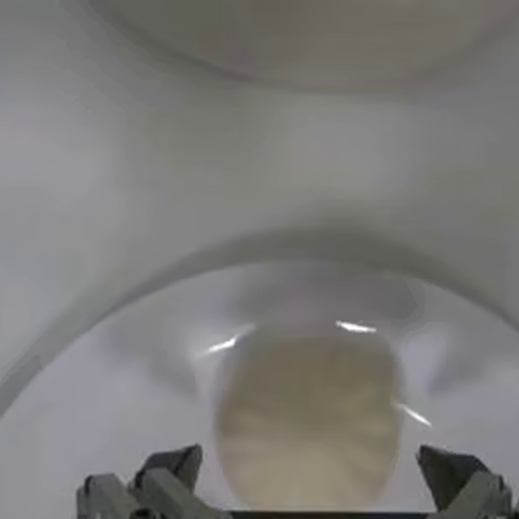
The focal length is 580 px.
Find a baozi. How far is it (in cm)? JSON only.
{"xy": [305, 420], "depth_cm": 26.6}
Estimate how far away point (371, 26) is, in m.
0.285
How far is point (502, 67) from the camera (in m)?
0.305
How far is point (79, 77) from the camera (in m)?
0.281
